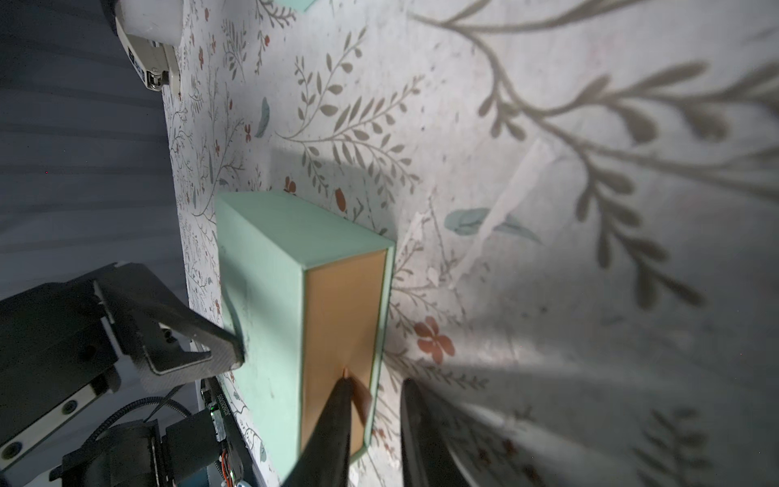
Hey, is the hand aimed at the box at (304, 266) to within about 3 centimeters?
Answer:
no
